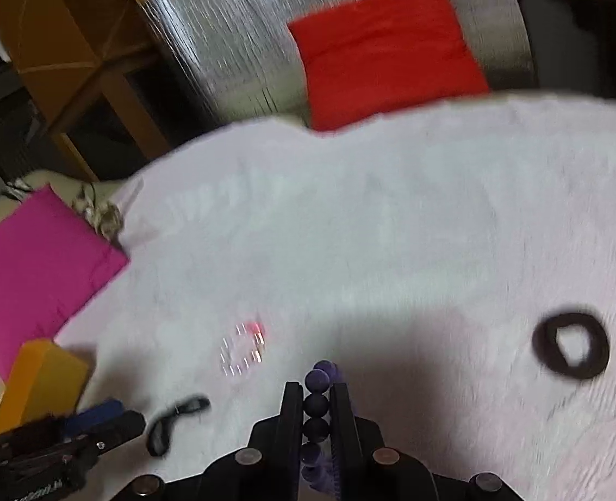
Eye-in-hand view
Taking depth into account, what's the distance between the red cushion at 387,51 and the pink cushion at 34,274 in millimeters? Digits only.

858

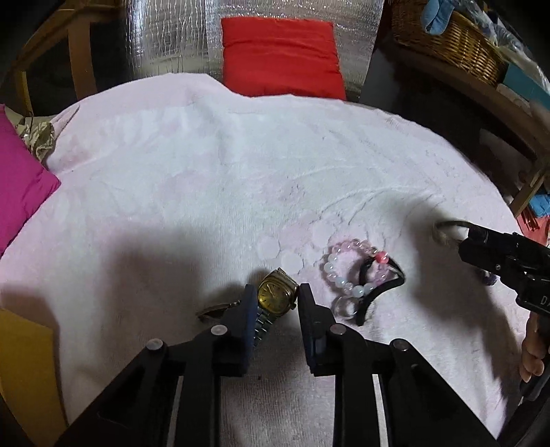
Taking depth into account, what's the distance between the gold-faced watch at 276,294 and the pale towel at 240,179 in millimeters? Digits only.

123

